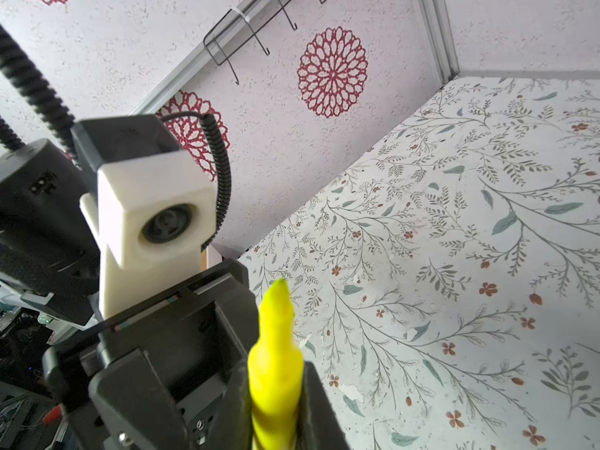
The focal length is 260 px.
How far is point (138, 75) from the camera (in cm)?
53.1
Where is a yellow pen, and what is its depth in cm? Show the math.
Pixel: (274, 359)
Edges: (248, 373), (302, 373)
Apparent span = 302 - 248 = 54 px
Physical span ~ 1.4 cm
Distance from the camera = focal length * physical span / apparent span = 260 * 1.4 / 54 = 6.7 cm
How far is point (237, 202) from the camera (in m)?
0.701
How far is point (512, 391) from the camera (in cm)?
24.1
